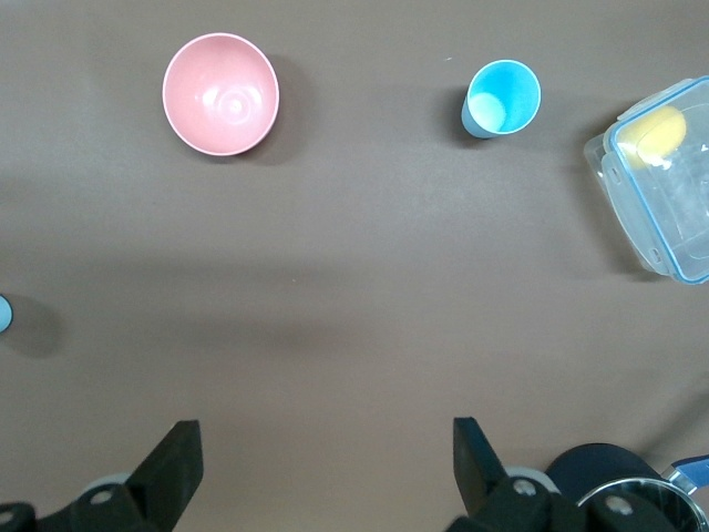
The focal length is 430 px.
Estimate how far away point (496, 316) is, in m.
0.559
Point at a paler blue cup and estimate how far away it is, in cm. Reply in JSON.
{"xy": [503, 99], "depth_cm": 51.6}
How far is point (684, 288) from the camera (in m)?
0.546
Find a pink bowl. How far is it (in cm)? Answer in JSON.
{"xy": [219, 85], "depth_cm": 52.8}
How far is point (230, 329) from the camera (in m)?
0.574
